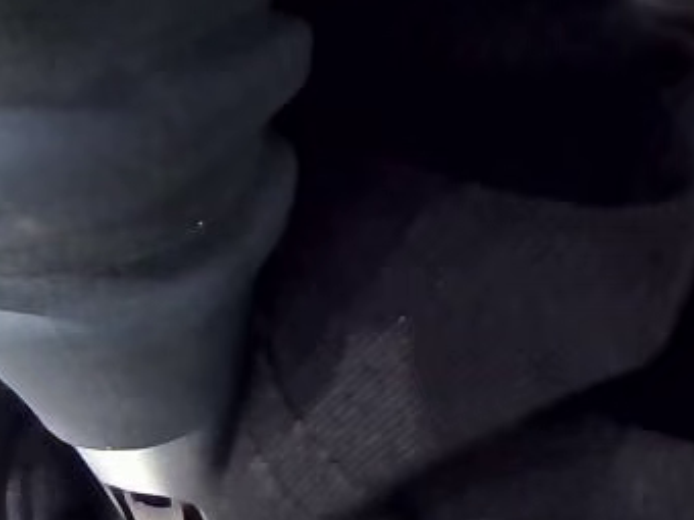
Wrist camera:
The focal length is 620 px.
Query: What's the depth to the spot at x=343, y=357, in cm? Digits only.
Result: 6.2
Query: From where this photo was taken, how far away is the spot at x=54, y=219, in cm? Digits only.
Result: 5.6
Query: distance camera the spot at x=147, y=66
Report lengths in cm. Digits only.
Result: 4.4
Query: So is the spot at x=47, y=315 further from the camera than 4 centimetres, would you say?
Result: Yes.
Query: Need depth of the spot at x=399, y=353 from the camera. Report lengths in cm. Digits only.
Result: 6.0
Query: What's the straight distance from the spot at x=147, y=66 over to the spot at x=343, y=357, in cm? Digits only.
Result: 3.2
